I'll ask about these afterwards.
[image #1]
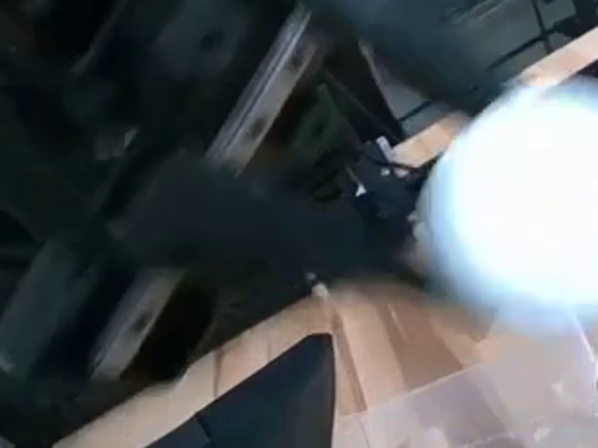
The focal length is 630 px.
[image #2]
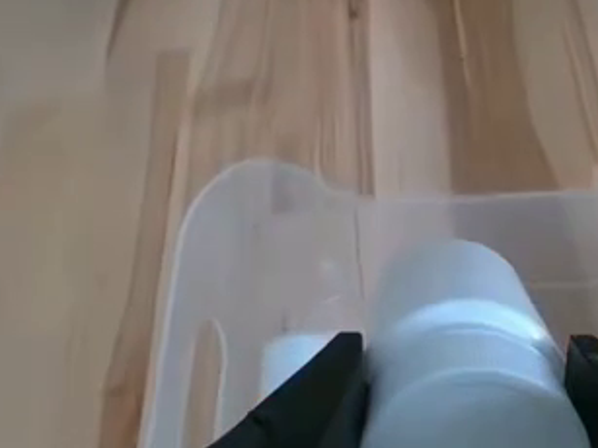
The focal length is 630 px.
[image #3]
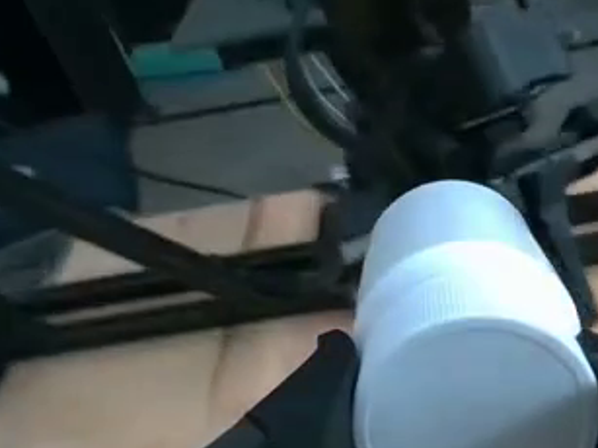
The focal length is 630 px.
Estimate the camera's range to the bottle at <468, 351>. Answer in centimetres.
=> Estimated at 8.2 centimetres.
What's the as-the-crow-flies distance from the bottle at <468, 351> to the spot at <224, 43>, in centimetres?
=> My estimate is 97.4 centimetres.
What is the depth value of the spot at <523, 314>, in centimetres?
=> Somewhere near 8.2 centimetres.
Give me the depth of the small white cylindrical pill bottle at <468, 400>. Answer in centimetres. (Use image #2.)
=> I'd estimate 8.6 centimetres.
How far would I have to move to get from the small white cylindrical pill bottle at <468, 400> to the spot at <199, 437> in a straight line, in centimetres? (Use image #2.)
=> approx 16.2 centimetres
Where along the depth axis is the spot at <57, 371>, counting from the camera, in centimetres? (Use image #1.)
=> 15.5 centimetres, roughly.
